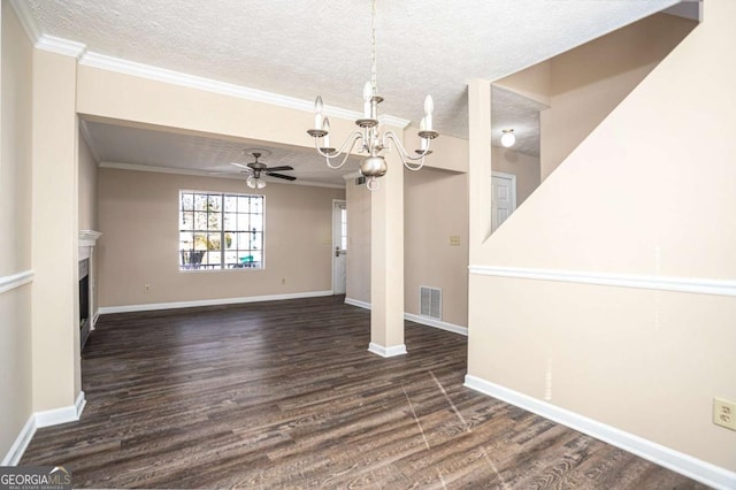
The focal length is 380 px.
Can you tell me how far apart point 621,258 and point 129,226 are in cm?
699

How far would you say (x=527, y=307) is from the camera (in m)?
2.85

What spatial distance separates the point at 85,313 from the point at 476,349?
4687mm

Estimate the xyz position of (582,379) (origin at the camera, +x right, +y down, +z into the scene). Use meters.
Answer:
(1.42, 0.88, 2.50)

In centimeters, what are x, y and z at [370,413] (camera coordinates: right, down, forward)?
(2, 122, 274)

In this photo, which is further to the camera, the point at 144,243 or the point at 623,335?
the point at 144,243

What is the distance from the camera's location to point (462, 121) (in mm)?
4156

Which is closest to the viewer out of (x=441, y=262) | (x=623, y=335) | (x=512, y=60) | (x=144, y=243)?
(x=623, y=335)

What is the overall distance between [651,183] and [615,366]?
112cm

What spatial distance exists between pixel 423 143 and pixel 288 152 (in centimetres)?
359

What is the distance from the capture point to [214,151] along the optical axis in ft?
17.4

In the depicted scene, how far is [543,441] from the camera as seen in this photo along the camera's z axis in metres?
2.36

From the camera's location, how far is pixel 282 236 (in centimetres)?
796

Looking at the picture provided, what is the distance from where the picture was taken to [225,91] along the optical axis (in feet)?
10.4

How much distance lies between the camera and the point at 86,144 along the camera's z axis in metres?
4.74

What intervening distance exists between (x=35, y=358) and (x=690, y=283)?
3.98 meters

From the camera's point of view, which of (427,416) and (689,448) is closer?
(689,448)

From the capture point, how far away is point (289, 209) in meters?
8.02

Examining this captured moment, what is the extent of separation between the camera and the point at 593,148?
8.09 feet

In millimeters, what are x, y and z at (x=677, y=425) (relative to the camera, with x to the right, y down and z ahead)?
(1700, 987, 2078)

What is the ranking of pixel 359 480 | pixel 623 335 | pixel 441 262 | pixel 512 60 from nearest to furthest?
pixel 359 480 < pixel 623 335 < pixel 512 60 < pixel 441 262

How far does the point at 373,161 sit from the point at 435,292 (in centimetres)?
370
